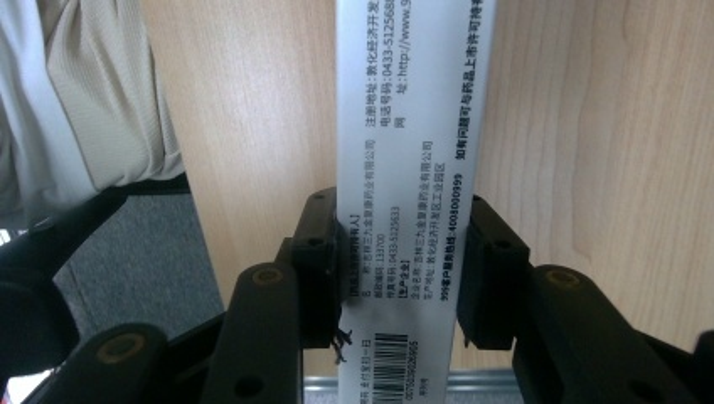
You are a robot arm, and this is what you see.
What distance separates the white printed box at (408, 127) from the camera? Use centimeters. I'd estimate 7.6 cm.
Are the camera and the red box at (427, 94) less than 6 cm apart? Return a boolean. I'd need a view that shows the red box, and this one doesn't.
Check: the surface at (292, 26) nearer than 10 cm to camera? Return a boolean. false
